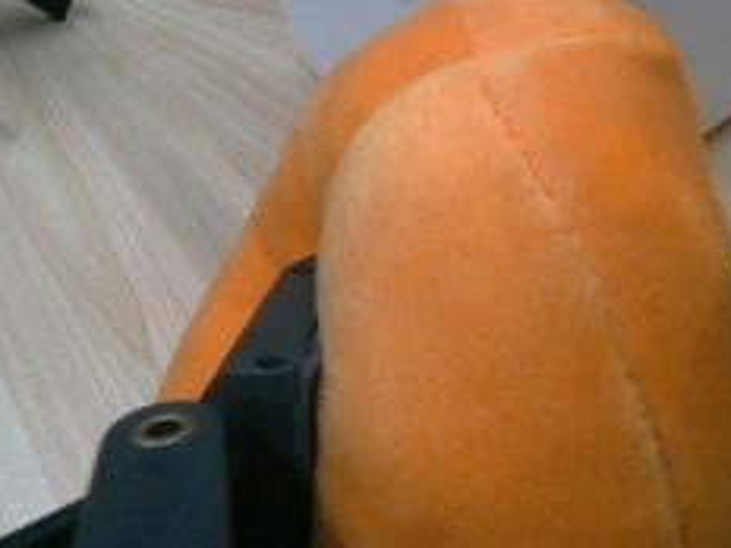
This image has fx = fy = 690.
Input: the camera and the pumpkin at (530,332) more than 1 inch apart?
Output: Yes
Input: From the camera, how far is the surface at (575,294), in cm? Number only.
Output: 6.4
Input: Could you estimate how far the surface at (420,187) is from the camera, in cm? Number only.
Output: 6.9
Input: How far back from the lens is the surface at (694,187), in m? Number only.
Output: 0.072
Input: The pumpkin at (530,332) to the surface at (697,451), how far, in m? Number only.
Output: 0.021
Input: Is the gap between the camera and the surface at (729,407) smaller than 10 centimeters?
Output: Yes
